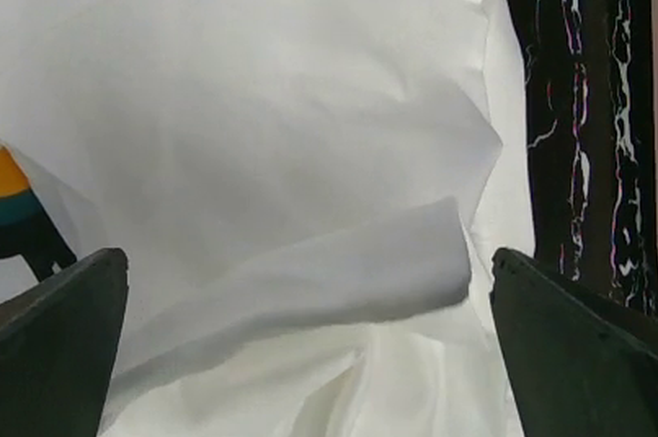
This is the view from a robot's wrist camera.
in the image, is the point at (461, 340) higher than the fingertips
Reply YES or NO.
NO
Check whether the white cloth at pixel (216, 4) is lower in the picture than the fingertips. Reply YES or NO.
NO
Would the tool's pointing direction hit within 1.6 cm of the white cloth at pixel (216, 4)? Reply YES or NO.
NO
